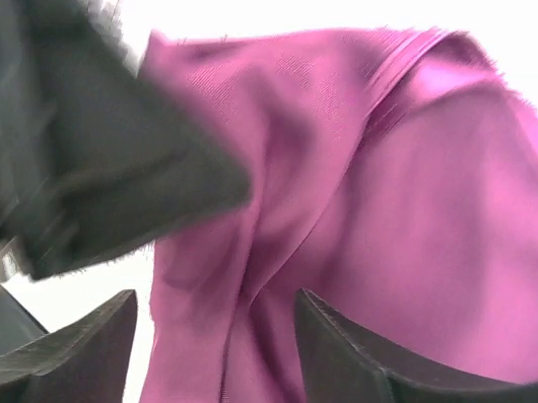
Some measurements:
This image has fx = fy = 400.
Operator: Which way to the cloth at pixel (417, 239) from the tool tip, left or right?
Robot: right
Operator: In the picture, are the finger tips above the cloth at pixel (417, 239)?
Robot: no
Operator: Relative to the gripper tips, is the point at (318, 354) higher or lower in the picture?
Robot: lower
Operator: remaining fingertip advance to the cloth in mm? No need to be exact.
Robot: roughly 18 millimeters
